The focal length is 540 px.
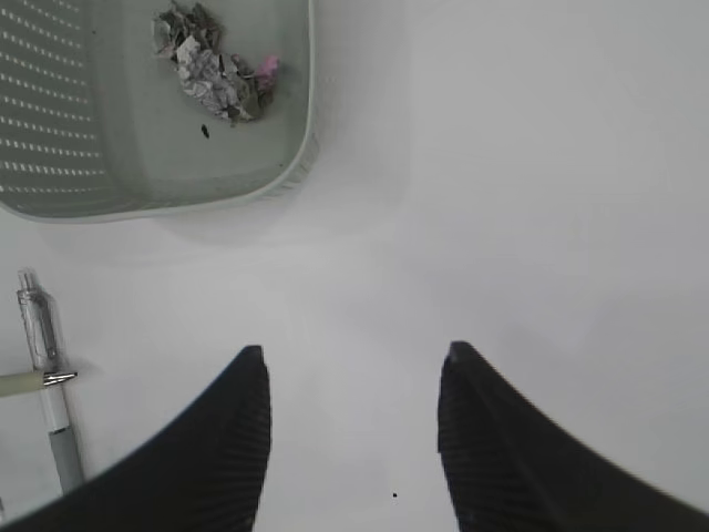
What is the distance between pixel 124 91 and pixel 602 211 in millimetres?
282

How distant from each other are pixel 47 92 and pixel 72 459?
8.08 inches

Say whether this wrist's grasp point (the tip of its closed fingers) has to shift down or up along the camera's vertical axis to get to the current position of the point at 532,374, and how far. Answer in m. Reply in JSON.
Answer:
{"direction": "down", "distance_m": 0.046}

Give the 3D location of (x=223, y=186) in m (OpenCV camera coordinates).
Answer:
(-0.078, -0.034, 0.318)

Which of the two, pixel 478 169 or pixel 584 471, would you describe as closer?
pixel 584 471

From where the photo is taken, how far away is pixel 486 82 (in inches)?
12.11

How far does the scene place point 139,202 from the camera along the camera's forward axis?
0.314 metres

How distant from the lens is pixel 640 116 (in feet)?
0.985

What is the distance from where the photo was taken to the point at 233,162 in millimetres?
318

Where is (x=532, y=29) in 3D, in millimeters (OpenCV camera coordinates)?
(98, -120, 306)

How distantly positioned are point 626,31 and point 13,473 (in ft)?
1.428

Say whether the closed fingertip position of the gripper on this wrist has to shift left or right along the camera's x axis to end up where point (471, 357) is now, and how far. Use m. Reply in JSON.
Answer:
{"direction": "right", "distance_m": 0.024}

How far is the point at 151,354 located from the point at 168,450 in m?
0.263

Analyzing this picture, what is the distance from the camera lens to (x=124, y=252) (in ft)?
1.058

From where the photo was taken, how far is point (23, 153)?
0.261 m

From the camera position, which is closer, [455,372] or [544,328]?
[455,372]

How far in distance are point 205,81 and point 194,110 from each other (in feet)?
0.083

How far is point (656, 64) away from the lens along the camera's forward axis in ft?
0.984

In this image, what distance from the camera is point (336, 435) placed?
1.021ft

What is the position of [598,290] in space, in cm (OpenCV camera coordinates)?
(13.3, 2.5, 30.1)

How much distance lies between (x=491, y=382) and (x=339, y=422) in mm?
230

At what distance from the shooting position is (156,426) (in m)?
0.320

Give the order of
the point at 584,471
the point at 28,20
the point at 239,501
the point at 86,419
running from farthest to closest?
1. the point at 86,419
2. the point at 28,20
3. the point at 239,501
4. the point at 584,471

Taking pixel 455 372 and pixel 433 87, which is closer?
pixel 455 372

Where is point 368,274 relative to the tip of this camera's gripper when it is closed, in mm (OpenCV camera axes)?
(8, -8, 190)

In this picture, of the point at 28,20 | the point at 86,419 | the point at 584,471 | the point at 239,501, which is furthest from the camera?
the point at 86,419

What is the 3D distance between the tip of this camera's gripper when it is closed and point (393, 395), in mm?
198
